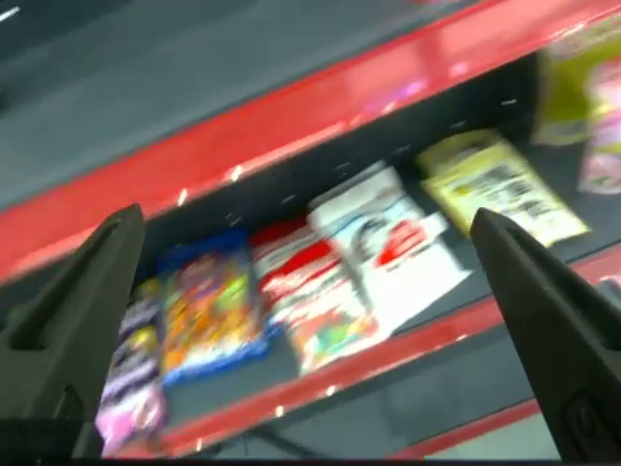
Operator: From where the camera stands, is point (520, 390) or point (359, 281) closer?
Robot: Out of point (520, 390) and point (359, 281), closest to the camera is point (359, 281).
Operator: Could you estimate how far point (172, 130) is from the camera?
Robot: Measured from the camera, point (172, 130) is 0.267 m away.
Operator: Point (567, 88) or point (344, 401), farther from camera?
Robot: Of the pair point (567, 88) and point (344, 401), the one farther out is point (344, 401).
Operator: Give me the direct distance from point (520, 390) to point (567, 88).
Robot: The distance of point (520, 390) from point (567, 88) is about 0.575 m.
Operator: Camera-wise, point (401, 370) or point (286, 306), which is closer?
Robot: Of point (401, 370) and point (286, 306), the lower depth value goes to point (286, 306).
